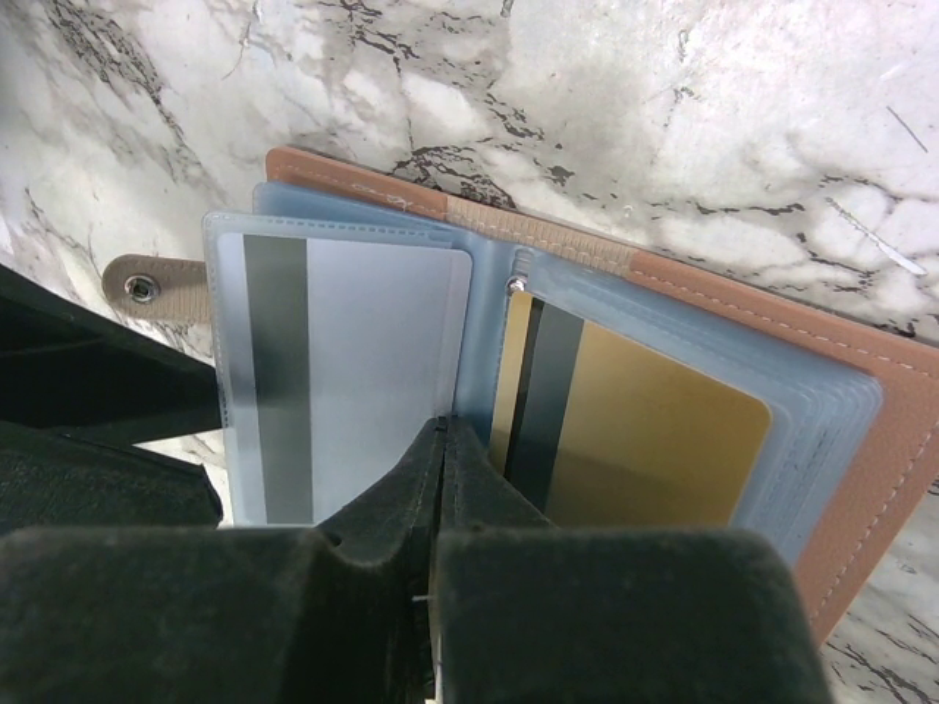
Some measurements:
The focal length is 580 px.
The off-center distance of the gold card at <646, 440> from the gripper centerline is 36 mm to the right.
